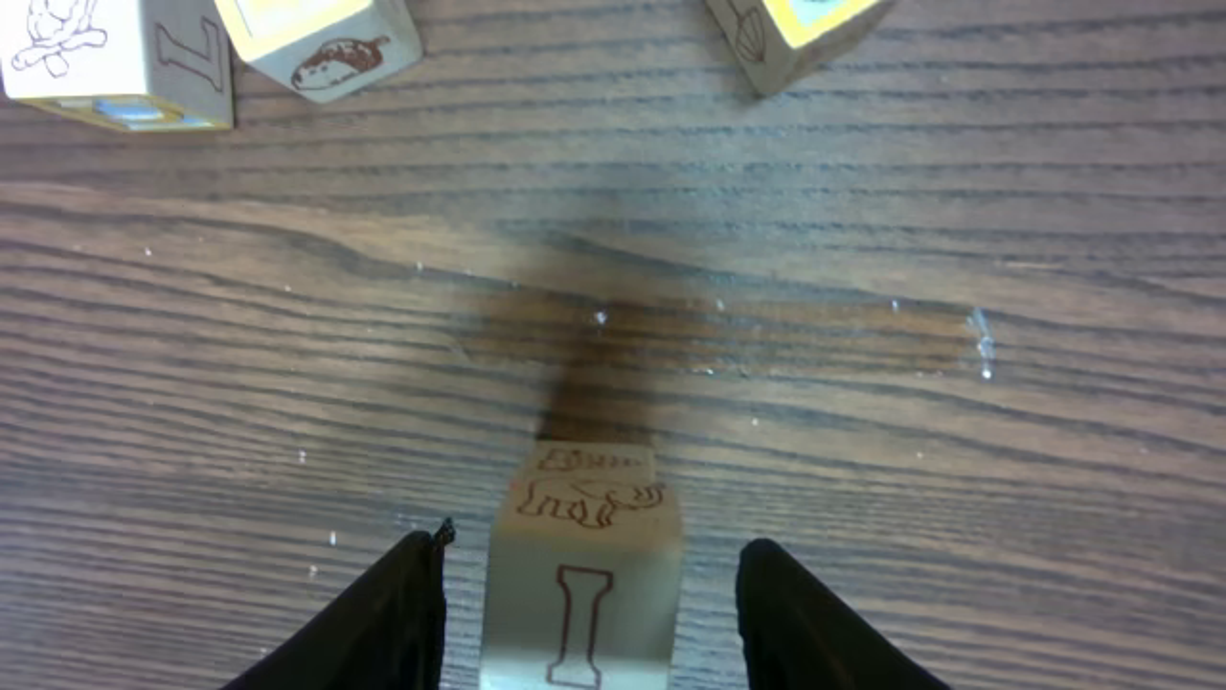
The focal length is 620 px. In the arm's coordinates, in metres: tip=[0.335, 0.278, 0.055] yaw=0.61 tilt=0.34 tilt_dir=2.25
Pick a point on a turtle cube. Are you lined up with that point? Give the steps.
Turtle cube: pixel (585, 539)
Spot straight below the gripper: (606, 570)
Gap right in the image ≈ -0.002 m
Gap up in the image ≈ 0.005 m
Image right, in the arm's axes = (cos(yaw), sin(yaw)) = (cos(0.61), sin(0.61)) = (0.820, 0.573)
Image up, in the arm's axes = (-sin(yaw), cos(yaw)) = (-0.573, 0.820)
Move = gap right × image right + gap up × image up = -0.002 × (0.820, 0.573) + 0.005 × (-0.573, 0.820) = (-0.005, 0.003) m
Target = tip + move = (0.335, 0.278) + (-0.005, 0.003) = (0.330, 0.281) m
Distance to move = √((-0.005)² + 0.003²) = 0.006 m
Lined up (within 0.02 m)? 0.006 < 0.02, so yes
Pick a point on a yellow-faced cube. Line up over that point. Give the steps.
Yellow-faced cube: pixel (790, 35)
Spot straight below the gripper: (606, 570)
Gap right in the image ≈ 0.034 m
Gap up in the image ≈ 0.091 m
Image right, in the arm's axes = (cos(yaw), sin(yaw)) = (cos(0.61), sin(0.61)) = (0.820, 0.573)
Image up, in the arm's axes = (-sin(yaw), cos(yaw)) = (-0.573, 0.820)
Move = gap right × image right + gap up × image up = 0.034 × (0.820, 0.573) + 0.091 × (-0.573, 0.820) = (-0.024, 0.094) m
Target = tip + move = (0.335, 0.278) + (-0.024, 0.094) = (0.311, 0.372) m
Distance to move = √((-0.024)² + 0.094²) = 0.097 m
Lined up before the move (within 0.02 m)? 0.097 ≥ 0.02, so no
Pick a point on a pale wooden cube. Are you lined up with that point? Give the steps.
Pale wooden cube: pixel (326, 46)
Spot straight below the gripper: (606, 570)
Gap right in the image ≈ -0.060 m
Gap up in the image ≈ 0.093 m
Image right, in the arm's axes = (cos(yaw), sin(yaw)) = (cos(0.61), sin(0.61)) = (0.820, 0.573)
Image up, in the arm's axes = (-sin(yaw), cos(yaw)) = (-0.573, 0.820)
Move = gap right × image right + gap up × image up = -0.060 × (0.820, 0.573) + 0.093 × (-0.573, 0.820) = (-0.102, 0.042) m
Target = tip + move = (0.335, 0.278) + (-0.102, 0.042) = (0.233, 0.320) m
Distance to move = √((-0.102)² + 0.042²) = 0.110 m
Lined up (within 0.02 m)? 0.110 ≥ 0.02, so no
